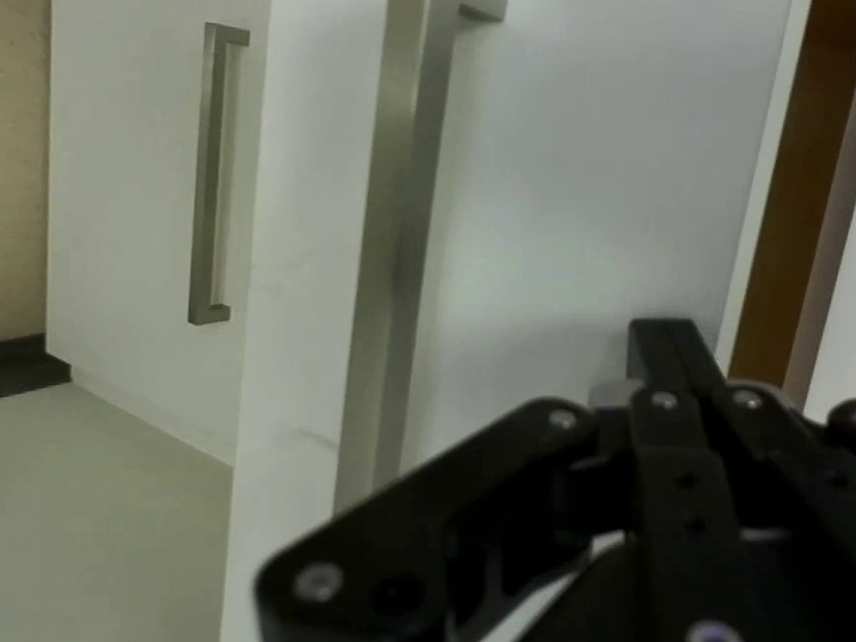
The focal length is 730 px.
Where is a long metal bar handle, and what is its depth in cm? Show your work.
Position in the image: (207, 313)
Edge pixels: (208, 323), (227, 26)
Size in pixels = √((227 − 208)² + (323 − 26)²) = 298 px
Real size ≈ 24.1 cm
Depth = focal length × real size ÷ size in pixels = 730 × 24.1 ÷ 298 = 59.0 cm
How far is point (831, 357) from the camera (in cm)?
36.9
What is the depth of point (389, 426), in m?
0.173
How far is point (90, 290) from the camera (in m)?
0.747
